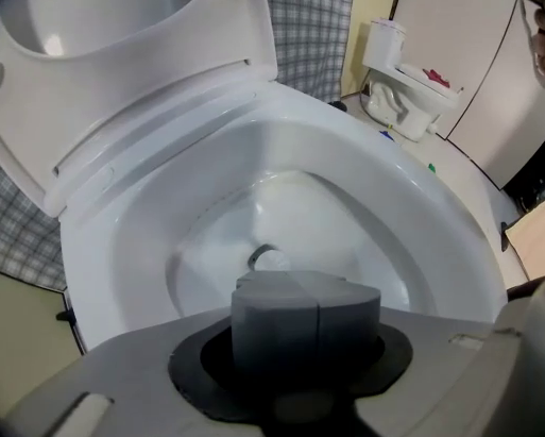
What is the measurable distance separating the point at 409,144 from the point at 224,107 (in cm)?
123.0

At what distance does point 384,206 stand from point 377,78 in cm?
124.8

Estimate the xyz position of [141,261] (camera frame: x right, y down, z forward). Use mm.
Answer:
(-130, 42, 134)

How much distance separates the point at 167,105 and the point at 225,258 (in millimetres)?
233

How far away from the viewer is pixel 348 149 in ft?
0.52

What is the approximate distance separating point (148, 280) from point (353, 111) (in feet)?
4.54

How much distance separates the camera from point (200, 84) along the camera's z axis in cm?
16.0

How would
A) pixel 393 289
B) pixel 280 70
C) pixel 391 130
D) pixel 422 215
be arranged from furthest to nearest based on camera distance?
pixel 391 130
pixel 280 70
pixel 393 289
pixel 422 215

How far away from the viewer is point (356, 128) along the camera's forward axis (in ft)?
0.52

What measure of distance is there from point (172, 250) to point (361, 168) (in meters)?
0.25

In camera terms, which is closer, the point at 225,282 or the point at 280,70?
the point at 225,282

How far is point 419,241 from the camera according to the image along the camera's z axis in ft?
0.45

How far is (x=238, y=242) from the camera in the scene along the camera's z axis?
27.3cm

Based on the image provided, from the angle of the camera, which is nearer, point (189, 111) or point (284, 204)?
point (189, 111)

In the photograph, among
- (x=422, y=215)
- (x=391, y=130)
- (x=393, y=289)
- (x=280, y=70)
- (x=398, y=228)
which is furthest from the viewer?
(x=391, y=130)

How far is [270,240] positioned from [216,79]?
0.27m

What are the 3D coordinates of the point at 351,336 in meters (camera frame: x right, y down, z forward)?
(0.034, 0.052, 0.056)

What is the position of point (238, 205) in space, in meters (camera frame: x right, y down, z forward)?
(-0.057, -0.021, 0.264)

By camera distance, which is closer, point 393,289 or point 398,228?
point 398,228

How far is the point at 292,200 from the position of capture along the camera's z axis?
0.27 meters

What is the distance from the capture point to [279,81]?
0.54m

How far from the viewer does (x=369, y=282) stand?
223 mm

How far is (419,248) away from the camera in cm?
13.9
